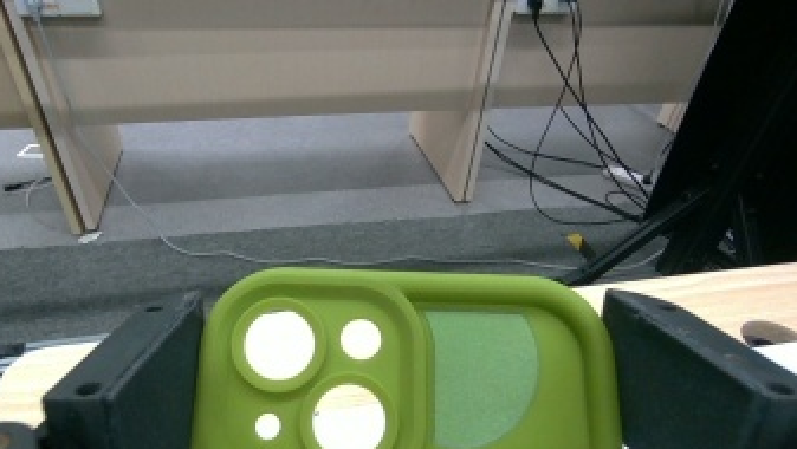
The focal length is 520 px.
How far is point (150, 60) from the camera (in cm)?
128.0
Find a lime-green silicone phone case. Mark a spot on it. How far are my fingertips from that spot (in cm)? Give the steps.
Where the fingertips would meet: pixel (402, 318), depth ~ 11.4 cm
Lime-green silicone phone case: pixel (410, 445), depth ~ 8.7 cm
Forward = object depth - fingertip depth = 8.7 - 11.4 = -2.7 cm
Right of the fingertips ~ -0.1 cm
Down from the fingertips ~ 2.0 cm
Straight-line distance = sqrt(forward**2 + right**2 + down**2) = sqrt((-2.7)**2 + (-0.1)**2 + 2.0**2) = 3.4 cm
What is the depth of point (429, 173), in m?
1.85
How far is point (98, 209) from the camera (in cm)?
157.6
